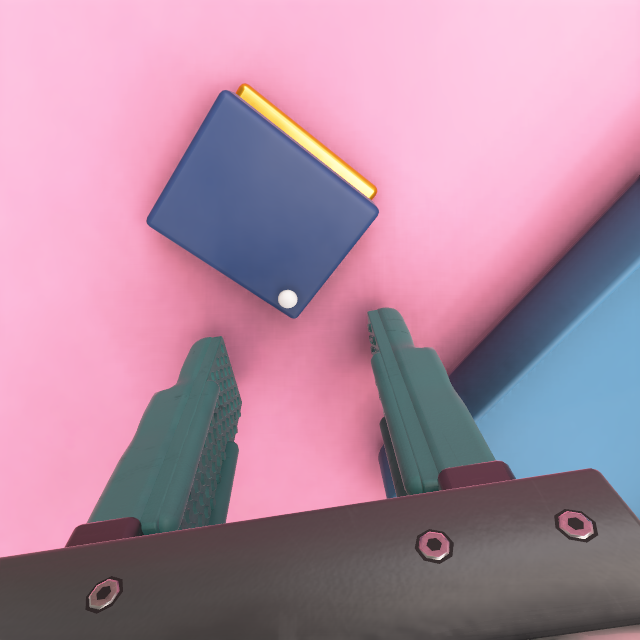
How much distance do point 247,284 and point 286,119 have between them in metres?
0.05

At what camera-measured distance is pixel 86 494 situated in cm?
19.0

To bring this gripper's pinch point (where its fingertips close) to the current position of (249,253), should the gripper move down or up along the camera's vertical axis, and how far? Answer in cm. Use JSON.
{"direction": "up", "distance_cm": 3.3}

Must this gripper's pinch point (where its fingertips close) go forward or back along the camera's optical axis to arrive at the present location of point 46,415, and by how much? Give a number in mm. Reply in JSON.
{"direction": "forward", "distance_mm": 19}

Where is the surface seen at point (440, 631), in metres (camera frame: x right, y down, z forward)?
(0.013, 0.033, 0.047)

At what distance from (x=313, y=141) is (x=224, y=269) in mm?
46

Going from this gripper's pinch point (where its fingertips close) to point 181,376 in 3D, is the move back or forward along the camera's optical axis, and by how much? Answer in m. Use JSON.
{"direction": "back", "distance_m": 0.025}

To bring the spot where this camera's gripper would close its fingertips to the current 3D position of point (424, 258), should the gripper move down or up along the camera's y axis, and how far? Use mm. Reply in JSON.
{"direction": "up", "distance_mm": 34}

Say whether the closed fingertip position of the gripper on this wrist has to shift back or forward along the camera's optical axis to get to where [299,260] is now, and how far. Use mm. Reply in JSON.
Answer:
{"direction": "back", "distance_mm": 19}

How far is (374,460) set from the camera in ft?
0.61

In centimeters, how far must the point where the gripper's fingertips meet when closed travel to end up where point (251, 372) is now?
2.5

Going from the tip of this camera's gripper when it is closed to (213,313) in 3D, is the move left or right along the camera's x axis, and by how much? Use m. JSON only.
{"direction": "left", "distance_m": 0.031}

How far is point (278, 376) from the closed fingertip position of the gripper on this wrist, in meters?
0.02

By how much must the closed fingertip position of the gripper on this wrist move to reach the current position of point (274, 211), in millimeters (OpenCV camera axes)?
(-7, -44, -25)

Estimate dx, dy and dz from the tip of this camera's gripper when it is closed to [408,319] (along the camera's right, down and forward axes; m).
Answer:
(0.038, -0.013, 0.007)

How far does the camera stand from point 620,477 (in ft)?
0.63

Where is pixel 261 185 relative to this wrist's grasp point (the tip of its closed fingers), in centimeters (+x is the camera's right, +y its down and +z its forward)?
(-1.0, -5.1, -2.8)

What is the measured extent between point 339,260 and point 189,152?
52 millimetres

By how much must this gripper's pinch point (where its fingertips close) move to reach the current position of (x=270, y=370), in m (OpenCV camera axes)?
(-0.012, 0.006, 0.014)

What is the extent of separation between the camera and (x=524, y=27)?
122mm
